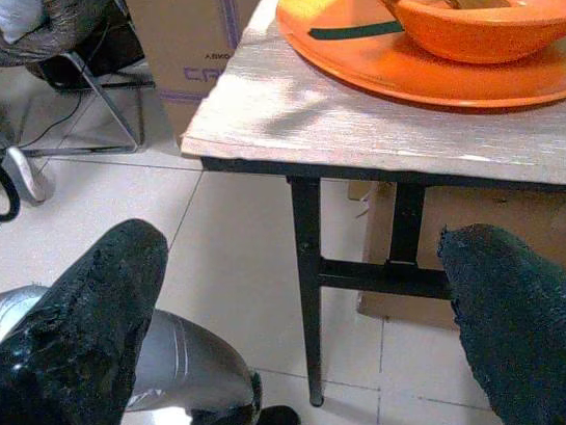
> Quick one: depth of the spot at column 50, row 44 (cm)?
Approximately 104.2 centimeters
> Let me know the depth of the spot at column 157, row 242. In cm, please.
Approximately 9.5 centimeters
> Using depth, how far is the spot at column 519, row 179 from the spot at column 50, row 44 (cm)?
Approximately 116.6 centimeters
> From the camera, how far is the spot at column 155, row 365 (cm)?
Approximately 35.3 centimeters
> What's the camera's distance to the spot at column 68, row 395 (cm)?
Approximately 6.0 centimeters
> What's the range from the camera to the spot at column 388, row 413 (cm)?
Approximately 75.1 centimeters
> Let me know the depth of the spot at column 535, row 120. In cm, please.
Approximately 23.7 centimeters
